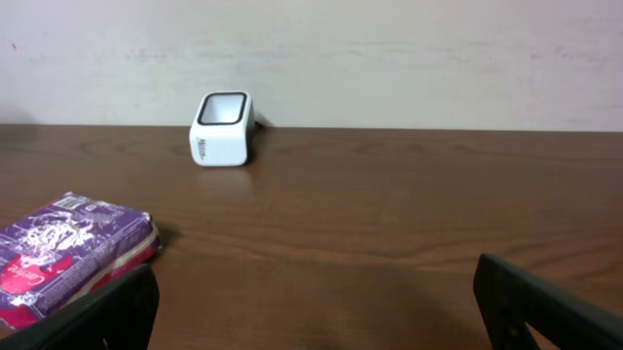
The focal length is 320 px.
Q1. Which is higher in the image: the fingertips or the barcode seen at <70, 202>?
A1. In the image, the barcode seen at <70, 202> appears higher than the fingertips.

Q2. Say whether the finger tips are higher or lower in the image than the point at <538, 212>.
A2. In the image, the finger tips appear lower than the point at <538, 212>.

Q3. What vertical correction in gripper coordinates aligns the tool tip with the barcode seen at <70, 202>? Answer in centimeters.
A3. In the tool frame, the vertical correction needed to align with the barcode seen at <70, 202> is 9.6 cm down.

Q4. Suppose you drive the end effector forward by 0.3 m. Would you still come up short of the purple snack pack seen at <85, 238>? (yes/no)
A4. No

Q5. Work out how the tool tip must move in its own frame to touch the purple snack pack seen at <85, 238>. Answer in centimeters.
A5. Move the gripper 20.1 cm to the left, 9.8 cm down and 15.7 cm forward.

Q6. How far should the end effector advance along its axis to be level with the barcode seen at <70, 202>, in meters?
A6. Something like 0.217 m.

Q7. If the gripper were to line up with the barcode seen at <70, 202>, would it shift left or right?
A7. Left!

